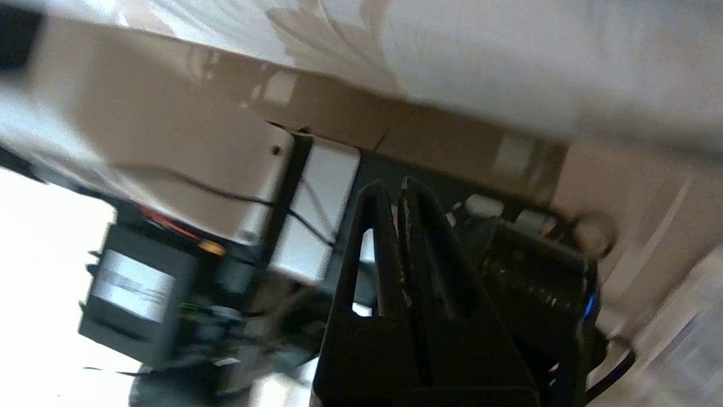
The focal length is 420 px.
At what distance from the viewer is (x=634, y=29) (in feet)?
1.436

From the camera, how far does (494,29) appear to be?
0.476m

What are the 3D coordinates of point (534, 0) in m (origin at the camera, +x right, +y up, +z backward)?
(0.192, 0.226, -0.458)

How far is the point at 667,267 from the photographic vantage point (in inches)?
18.38

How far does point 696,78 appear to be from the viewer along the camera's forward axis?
1.381 ft

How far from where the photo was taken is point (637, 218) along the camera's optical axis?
1.560 feet

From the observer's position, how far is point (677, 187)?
469mm

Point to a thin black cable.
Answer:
(223, 194)

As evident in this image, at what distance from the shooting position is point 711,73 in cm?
41.6

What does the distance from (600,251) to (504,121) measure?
8.11 inches

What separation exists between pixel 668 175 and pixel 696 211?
0.167ft

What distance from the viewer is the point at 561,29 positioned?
455 millimetres

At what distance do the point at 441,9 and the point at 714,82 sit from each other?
0.297 metres

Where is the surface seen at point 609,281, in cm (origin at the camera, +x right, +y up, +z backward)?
(29.1, -9.1, -47.7)
